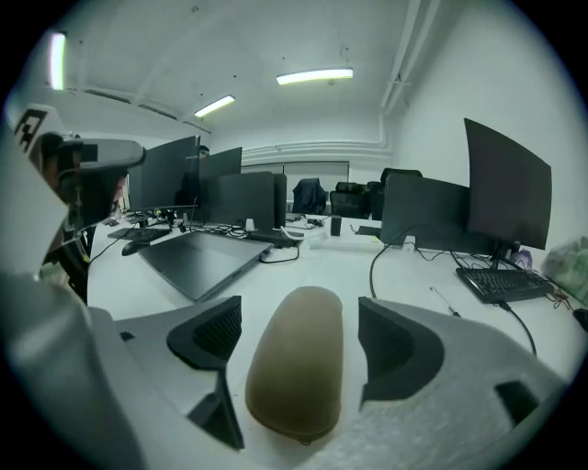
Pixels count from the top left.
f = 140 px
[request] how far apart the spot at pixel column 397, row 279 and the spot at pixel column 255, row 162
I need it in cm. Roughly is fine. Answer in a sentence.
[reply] A string stretched from the spot at pixel column 397, row 279 to the spot at pixel column 255, row 162 would measure 455 cm.
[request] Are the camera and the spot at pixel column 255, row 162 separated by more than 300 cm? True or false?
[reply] True
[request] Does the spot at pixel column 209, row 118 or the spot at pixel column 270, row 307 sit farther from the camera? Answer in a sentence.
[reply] Depth comparison of the spot at pixel column 209, row 118 and the spot at pixel column 270, row 307: the farther is the spot at pixel column 209, row 118.
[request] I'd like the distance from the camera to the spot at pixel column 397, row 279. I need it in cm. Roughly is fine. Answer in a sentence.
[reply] The spot at pixel column 397, row 279 is at a depth of 26 cm.
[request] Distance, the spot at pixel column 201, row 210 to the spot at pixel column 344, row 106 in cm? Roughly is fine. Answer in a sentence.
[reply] Going straight from the spot at pixel column 201, row 210 to the spot at pixel column 344, row 106 covers 373 cm.
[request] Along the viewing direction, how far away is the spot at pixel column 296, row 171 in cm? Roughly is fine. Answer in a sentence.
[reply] The z-distance from the camera to the spot at pixel column 296, row 171 is 368 cm.
